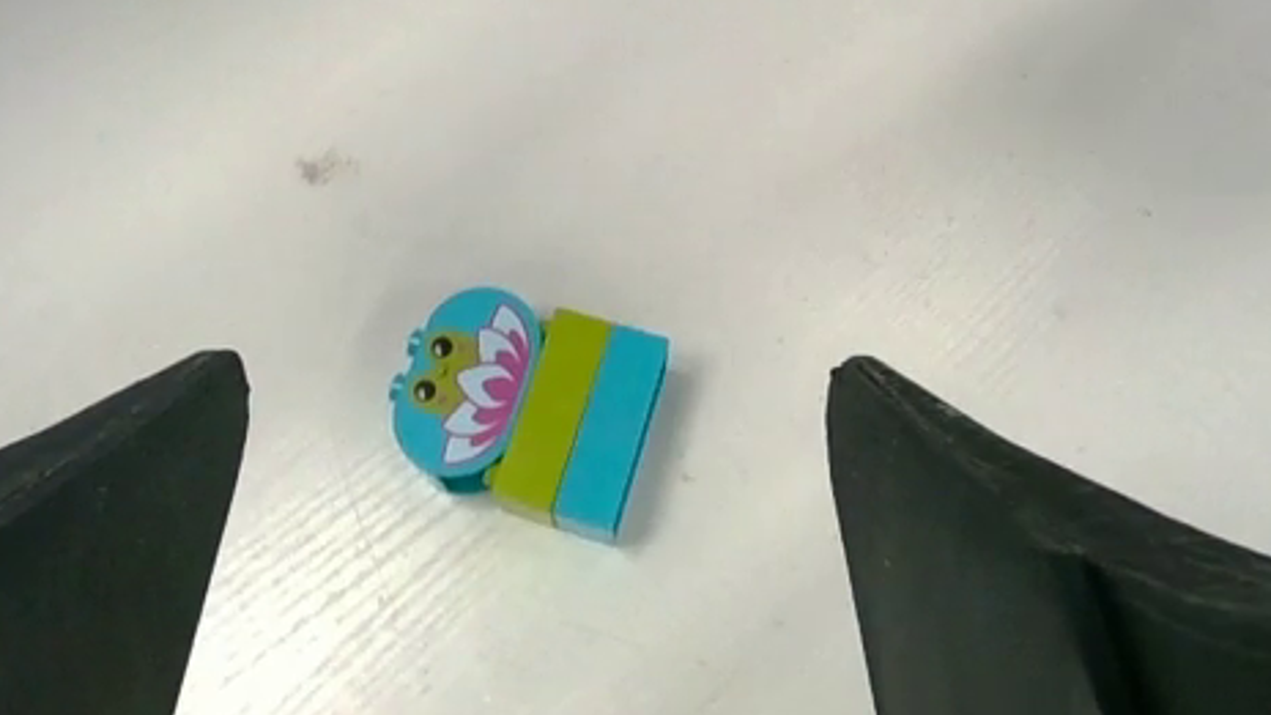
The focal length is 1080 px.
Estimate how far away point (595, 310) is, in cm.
37.6
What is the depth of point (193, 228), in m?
0.40
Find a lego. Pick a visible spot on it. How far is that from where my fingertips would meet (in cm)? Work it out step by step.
Where the fingertips would meet: at (527, 378), depth ≈ 14.9 cm
Lego: at (527, 409), depth ≈ 33.3 cm
Ahead = object depth − fingertip depth = 33.3 − 14.9 = 18.4 cm
Right of the fingertips ≈ -0.7 cm
Down from the fingertips ≈ 3.1 cm
Distance = √(ahead² + right² + down²) = √(18.4² + (-0.7)² + 3.1²) = 18.7 cm
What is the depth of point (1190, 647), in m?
0.06
